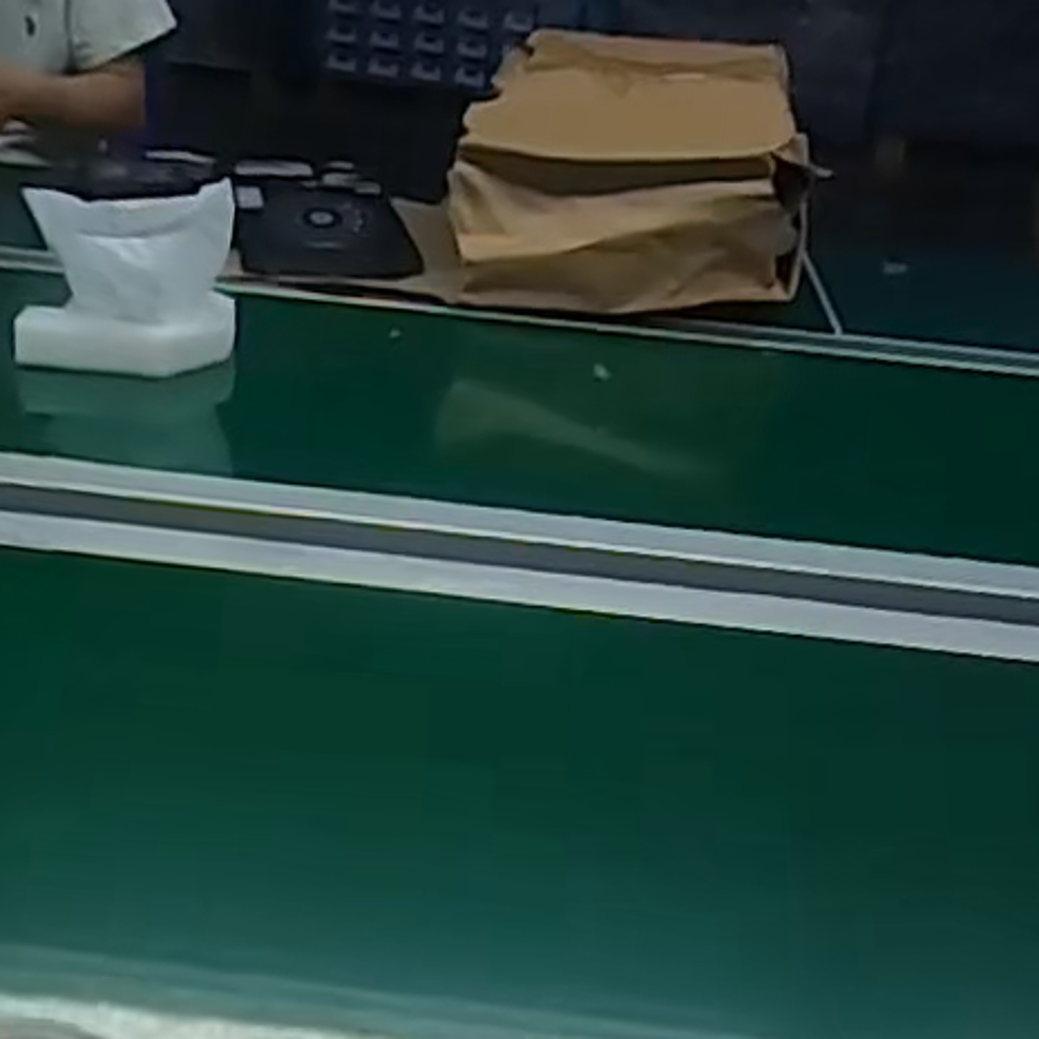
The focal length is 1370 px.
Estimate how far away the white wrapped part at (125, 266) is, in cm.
115.4
